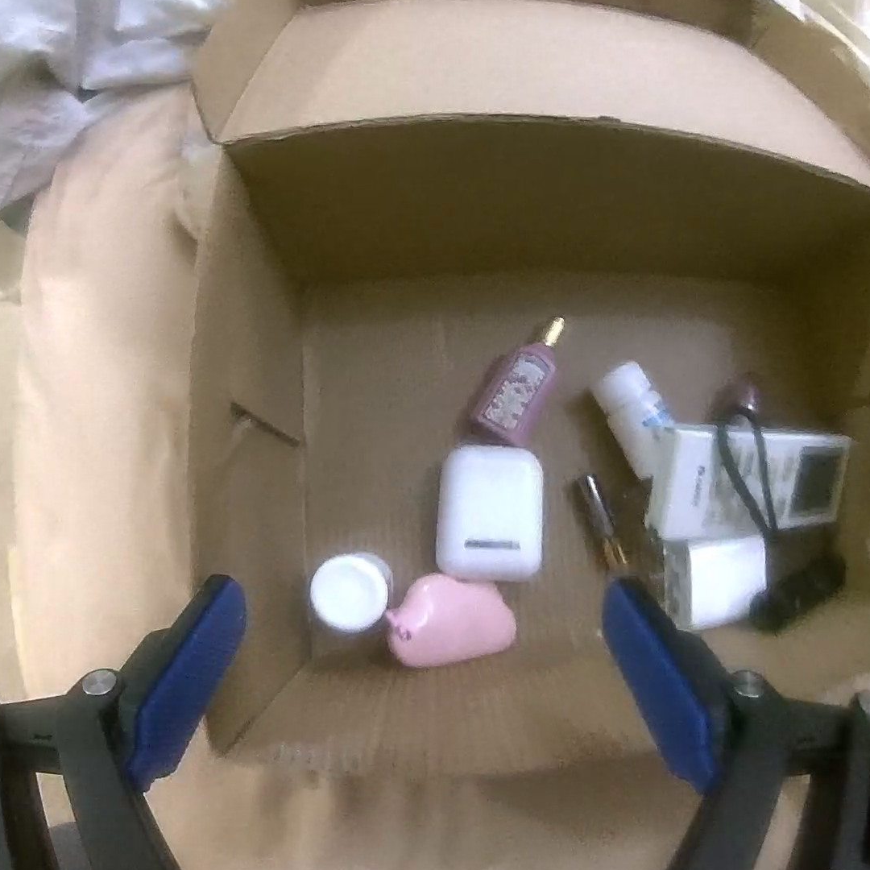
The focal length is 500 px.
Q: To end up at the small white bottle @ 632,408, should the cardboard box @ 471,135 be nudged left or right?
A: Right
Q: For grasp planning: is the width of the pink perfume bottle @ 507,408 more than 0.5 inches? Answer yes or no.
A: Yes
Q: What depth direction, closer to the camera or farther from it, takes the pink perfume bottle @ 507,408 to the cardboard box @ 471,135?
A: Closer
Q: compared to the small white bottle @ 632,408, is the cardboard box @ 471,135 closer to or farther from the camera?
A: Closer
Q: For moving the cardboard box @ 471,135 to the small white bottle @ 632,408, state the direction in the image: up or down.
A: Down
